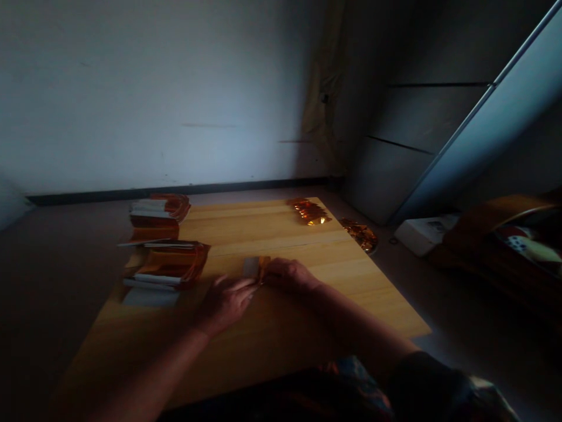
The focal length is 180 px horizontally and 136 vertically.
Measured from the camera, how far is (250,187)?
1.924m

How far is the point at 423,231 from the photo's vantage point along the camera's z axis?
1.115 m

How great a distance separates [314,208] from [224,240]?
1.143 ft

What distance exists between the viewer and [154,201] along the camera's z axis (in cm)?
53.7

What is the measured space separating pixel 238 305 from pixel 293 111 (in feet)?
5.155

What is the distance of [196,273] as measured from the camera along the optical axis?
17.19 inches

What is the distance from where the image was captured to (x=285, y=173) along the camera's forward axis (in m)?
1.742

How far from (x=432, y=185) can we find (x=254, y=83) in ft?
4.653

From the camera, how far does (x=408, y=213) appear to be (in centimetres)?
122.8

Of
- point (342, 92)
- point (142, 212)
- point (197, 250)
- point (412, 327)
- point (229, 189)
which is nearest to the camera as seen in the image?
point (412, 327)

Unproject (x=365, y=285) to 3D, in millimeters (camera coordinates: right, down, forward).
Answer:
(195, 228, 422)

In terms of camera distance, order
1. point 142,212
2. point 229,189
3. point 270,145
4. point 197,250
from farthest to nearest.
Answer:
point 229,189 → point 270,145 → point 142,212 → point 197,250

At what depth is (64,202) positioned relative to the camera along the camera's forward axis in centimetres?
160.9

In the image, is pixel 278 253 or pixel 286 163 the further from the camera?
pixel 286 163

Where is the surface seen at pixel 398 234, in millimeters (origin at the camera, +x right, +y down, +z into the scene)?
(823, 222, 1265)

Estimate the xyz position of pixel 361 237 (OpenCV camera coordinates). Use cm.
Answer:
(49.2, 21.8, 111.2)

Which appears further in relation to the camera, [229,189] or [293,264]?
[229,189]

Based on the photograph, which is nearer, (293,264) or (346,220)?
(293,264)

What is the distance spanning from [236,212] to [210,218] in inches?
3.55

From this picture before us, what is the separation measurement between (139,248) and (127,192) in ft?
5.085

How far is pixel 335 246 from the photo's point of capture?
0.534 meters

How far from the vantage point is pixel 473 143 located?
0.838 meters

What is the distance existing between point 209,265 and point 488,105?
1.298 meters
